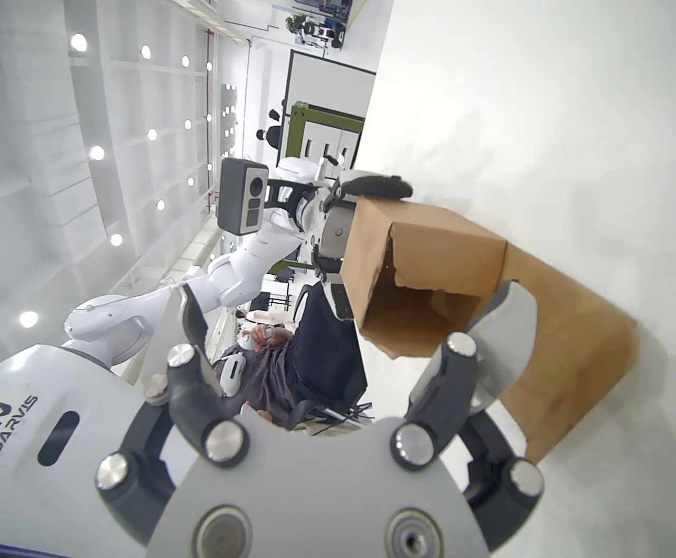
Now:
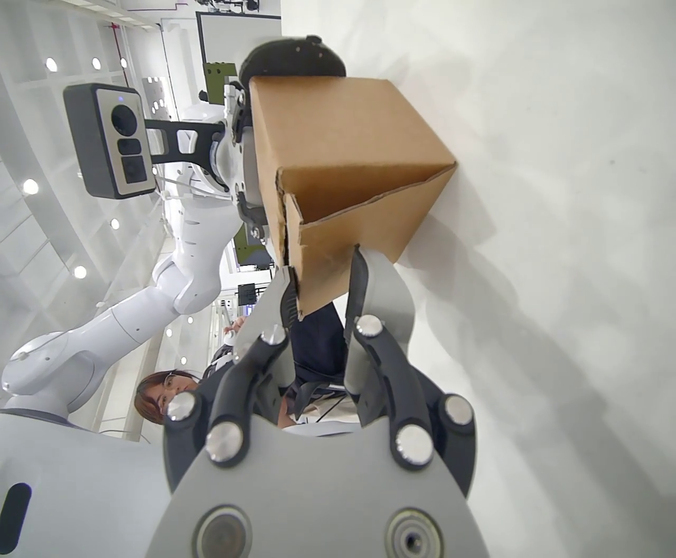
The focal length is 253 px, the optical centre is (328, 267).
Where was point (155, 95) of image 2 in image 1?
[228, 101]
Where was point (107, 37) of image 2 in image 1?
[201, 40]
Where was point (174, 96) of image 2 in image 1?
[245, 106]
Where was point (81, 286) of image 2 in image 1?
[113, 252]
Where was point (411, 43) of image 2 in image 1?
[463, 190]
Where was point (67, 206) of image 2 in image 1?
[124, 178]
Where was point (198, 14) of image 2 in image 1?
[292, 51]
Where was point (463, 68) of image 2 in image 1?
[487, 224]
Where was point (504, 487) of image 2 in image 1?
[460, 478]
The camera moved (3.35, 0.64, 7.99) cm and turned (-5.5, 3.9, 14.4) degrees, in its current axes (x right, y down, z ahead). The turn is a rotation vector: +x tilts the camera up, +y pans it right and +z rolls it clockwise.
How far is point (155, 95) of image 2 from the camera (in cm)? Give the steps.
Same point in image 1: (228, 101)
Lens distortion: too large to triangulate
Estimated depth ≈ 584.5 cm
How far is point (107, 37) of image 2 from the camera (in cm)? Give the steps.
Same point in image 1: (201, 40)
Lens distortion: too large to triangulate
Estimated depth ≈ 500.8 cm
